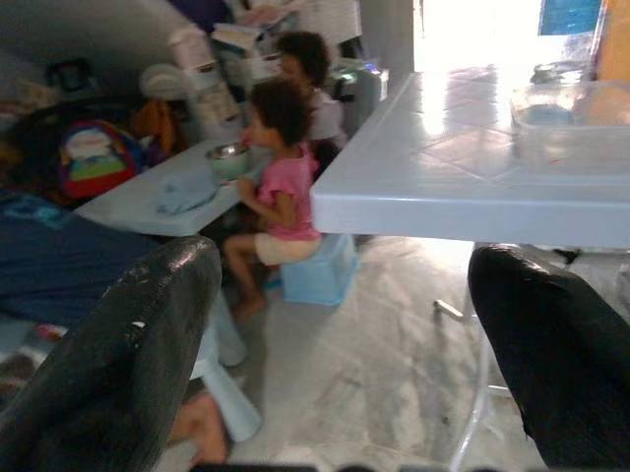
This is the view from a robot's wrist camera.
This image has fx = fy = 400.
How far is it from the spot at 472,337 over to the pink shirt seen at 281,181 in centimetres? 70.0cm
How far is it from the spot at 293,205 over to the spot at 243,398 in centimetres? 54.0cm
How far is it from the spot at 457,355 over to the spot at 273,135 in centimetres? 79.6cm
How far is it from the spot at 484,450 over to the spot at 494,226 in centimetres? 74.2cm
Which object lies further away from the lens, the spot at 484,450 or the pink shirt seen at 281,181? The pink shirt seen at 281,181
